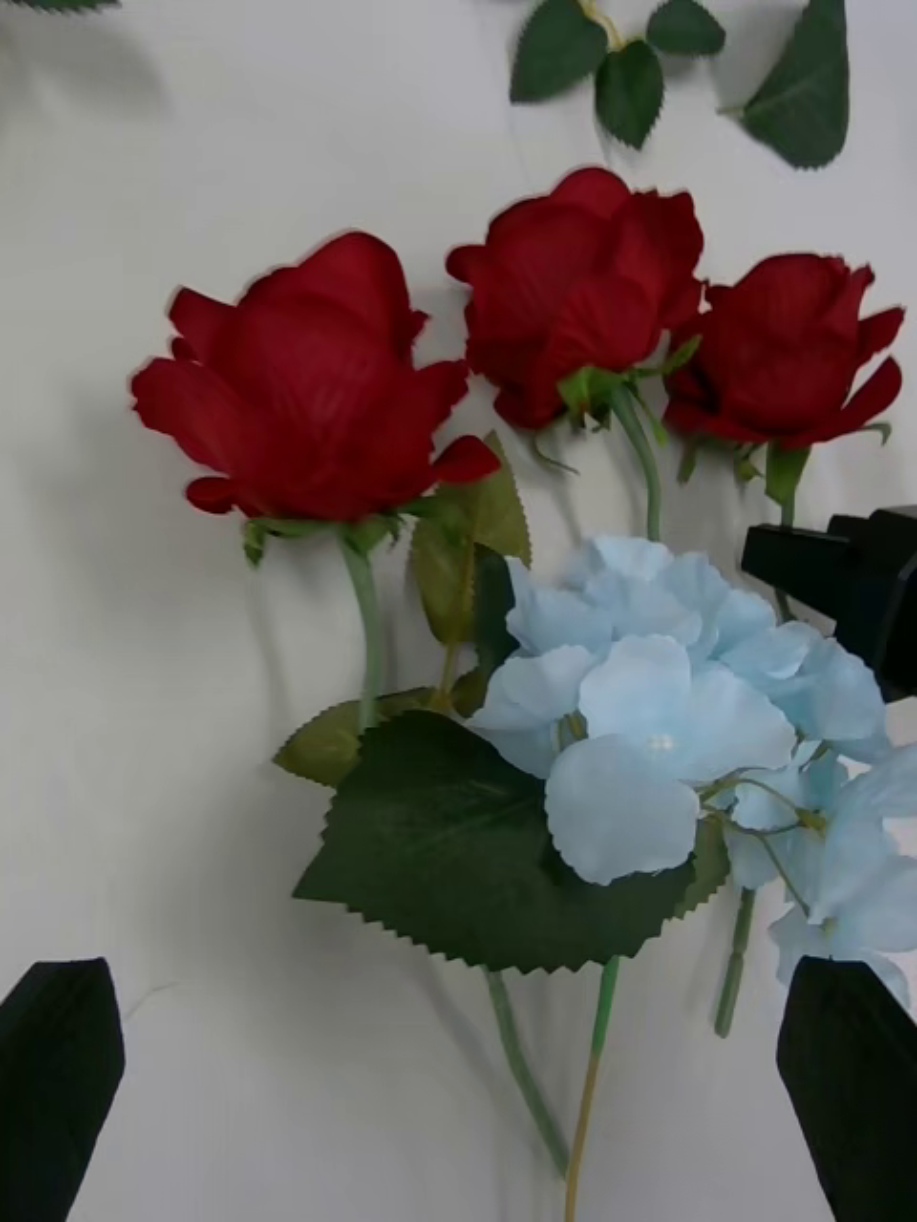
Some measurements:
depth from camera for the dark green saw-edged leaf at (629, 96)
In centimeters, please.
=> Approximately 30.7 cm.
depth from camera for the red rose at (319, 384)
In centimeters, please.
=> Approximately 17.7 cm.
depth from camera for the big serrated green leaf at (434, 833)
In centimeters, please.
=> Approximately 18.3 cm.
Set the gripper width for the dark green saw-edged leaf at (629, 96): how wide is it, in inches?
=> Approximately 1.1 in.
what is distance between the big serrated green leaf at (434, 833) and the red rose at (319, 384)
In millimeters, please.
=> Approximately 112 mm.
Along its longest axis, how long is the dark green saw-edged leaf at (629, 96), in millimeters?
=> Approximately 42 mm.
